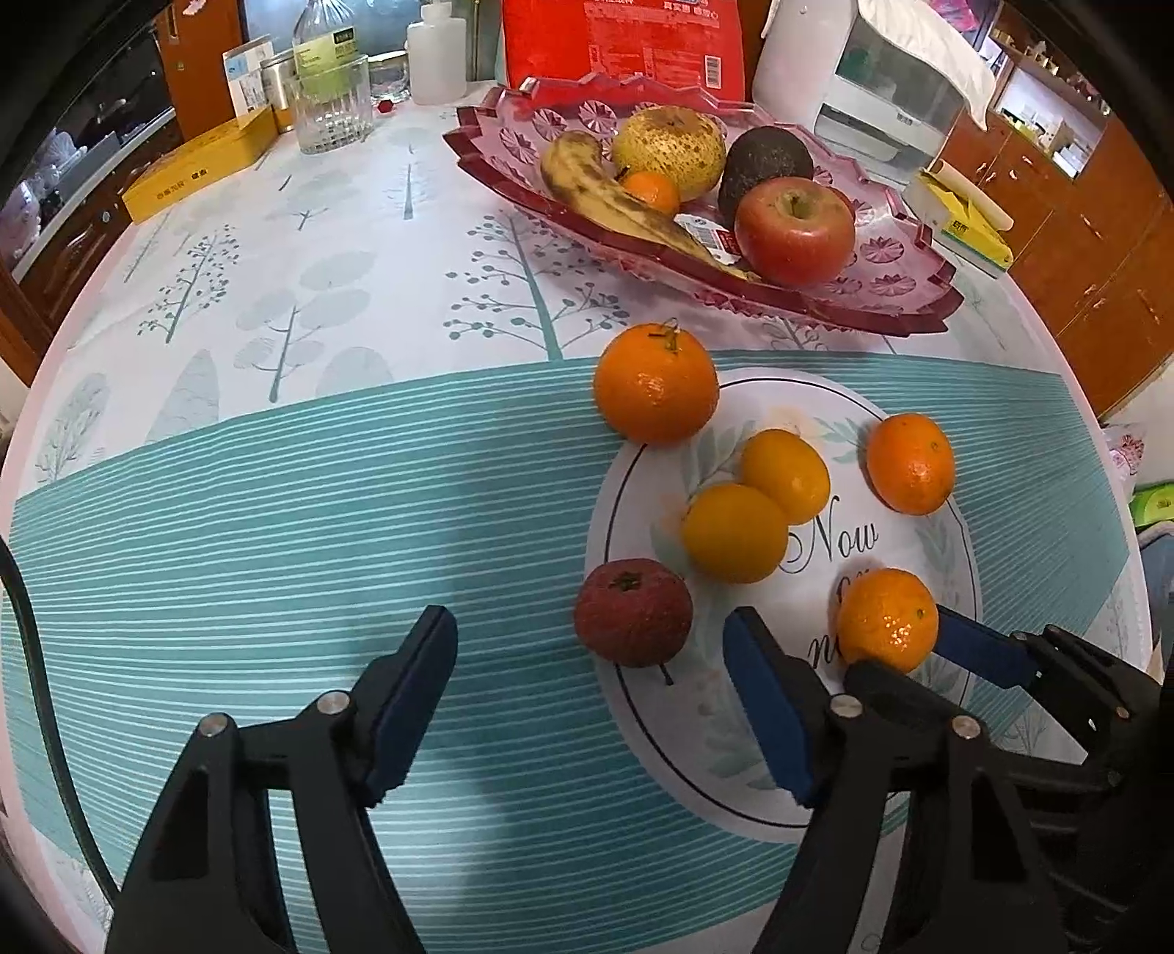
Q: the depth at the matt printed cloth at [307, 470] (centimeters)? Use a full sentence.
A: The distance from the camera to the matt printed cloth at [307, 470] is 15.2 centimeters.
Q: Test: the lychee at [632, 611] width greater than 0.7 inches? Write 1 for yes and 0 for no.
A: 1
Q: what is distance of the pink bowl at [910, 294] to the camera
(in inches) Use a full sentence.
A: The pink bowl at [910, 294] sits 6.5 inches from the camera.
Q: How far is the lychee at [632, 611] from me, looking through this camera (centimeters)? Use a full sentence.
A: The range from the camera to the lychee at [632, 611] is 11.8 centimeters.
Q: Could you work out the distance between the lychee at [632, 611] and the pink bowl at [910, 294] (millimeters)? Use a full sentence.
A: The actual distance between the lychee at [632, 611] and the pink bowl at [910, 294] is close to 205 millimeters.
